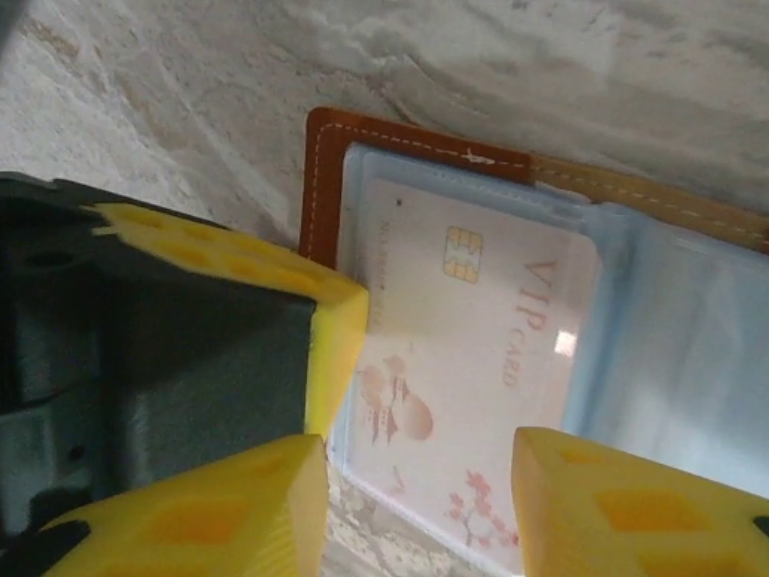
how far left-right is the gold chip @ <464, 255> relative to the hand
0.010 metres to the right, roughly.

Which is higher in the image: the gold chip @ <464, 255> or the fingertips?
The gold chip @ <464, 255> is higher in the image.

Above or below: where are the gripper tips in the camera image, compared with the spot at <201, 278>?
The gripper tips appear below the spot at <201, 278> in the camera image.

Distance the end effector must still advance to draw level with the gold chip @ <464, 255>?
Around 0.041 metres to go.

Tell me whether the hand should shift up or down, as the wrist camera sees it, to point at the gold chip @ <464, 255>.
Up in the wrist-cam view.

